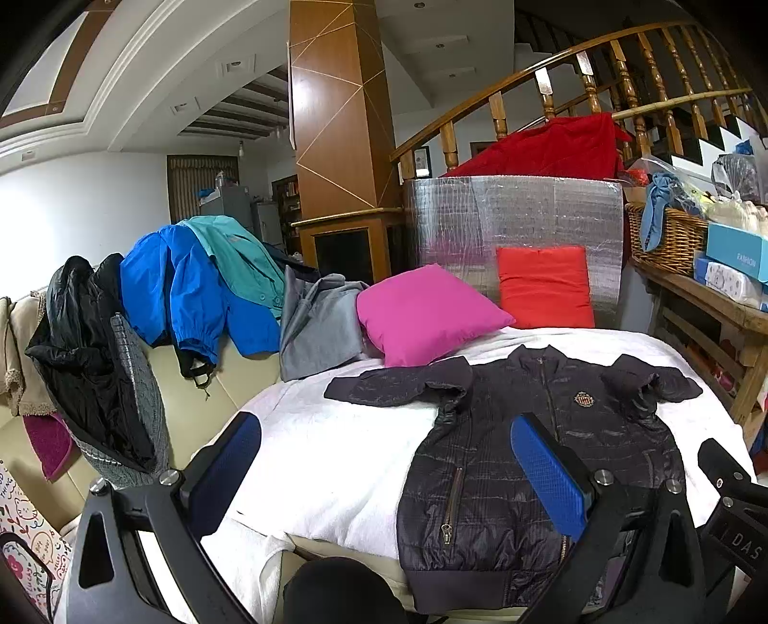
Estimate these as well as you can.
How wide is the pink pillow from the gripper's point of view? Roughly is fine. 14 in
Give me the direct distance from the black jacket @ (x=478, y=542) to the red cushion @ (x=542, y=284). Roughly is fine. 39 in
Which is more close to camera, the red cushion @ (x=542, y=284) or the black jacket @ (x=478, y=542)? The black jacket
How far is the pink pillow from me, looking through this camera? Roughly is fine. 31 in
